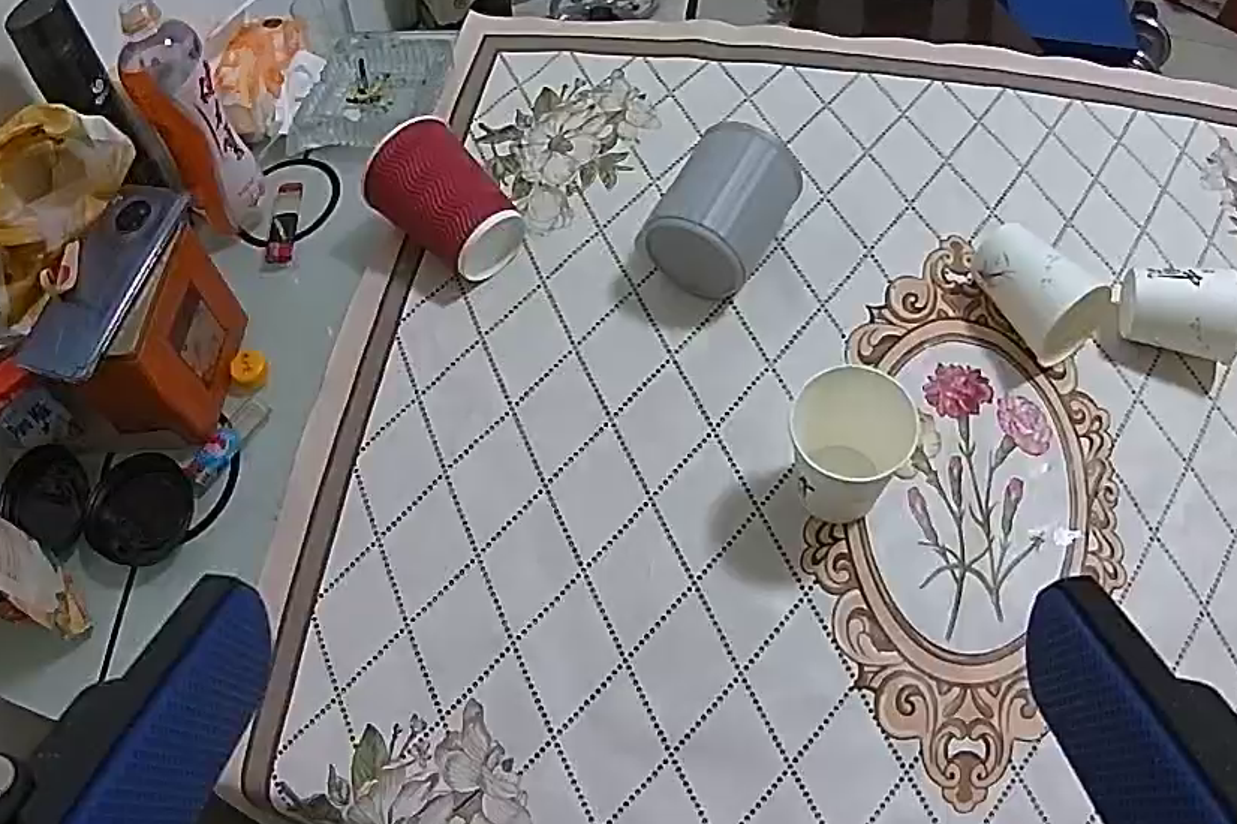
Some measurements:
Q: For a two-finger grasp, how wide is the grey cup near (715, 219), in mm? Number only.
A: 81
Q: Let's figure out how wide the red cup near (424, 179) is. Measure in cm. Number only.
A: 7
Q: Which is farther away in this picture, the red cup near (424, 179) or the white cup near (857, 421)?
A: red cup
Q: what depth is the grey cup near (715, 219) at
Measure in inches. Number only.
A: 24
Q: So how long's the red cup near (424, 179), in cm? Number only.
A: 13
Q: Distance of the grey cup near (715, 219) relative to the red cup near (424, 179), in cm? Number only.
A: 21
